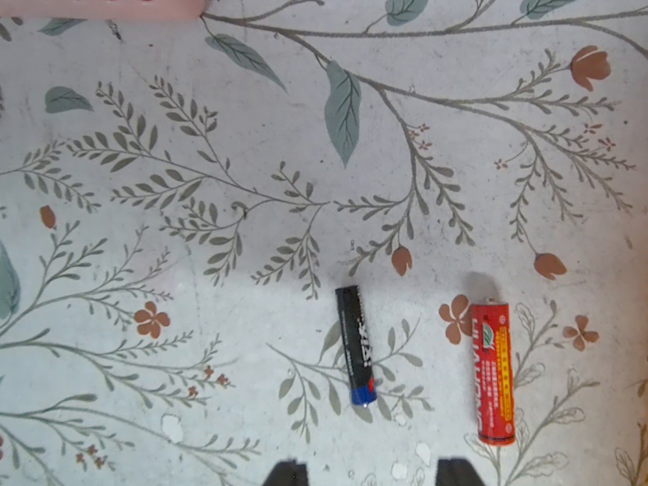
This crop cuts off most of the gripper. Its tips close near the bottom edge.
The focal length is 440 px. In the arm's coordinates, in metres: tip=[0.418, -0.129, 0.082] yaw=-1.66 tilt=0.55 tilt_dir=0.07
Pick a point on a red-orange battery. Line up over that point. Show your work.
Red-orange battery: pixel (493, 357)
Going straight down, the gripper lands at: (404, 385)
Error right in the picture ≈ 0.033 m
Error up in the picture ≈ 0.013 m
Picture right, in the arm's axes = (cos(yaw), sin(yaw)) = (cos(-1.66), sin(-1.66)) = (-0.089, -0.996)
Picture up, in the arm's axes = (-sin(yaw), cos(yaw)) = (0.996, -0.089)
Move = error right · picture right + error up · picture up = 0.033 · (-0.089, -0.996) + 0.013 · (0.996, -0.089) = (0.010, -0.034) m
Goal = tip + move = (0.418, -0.129) + (0.010, -0.034) = (0.428, -0.163) m
Length of the move = √(0.010² + (-0.034)²) = 0.035 m
Lined up already (within 0.02 m)? 0.035 ≥ 0.02, so no
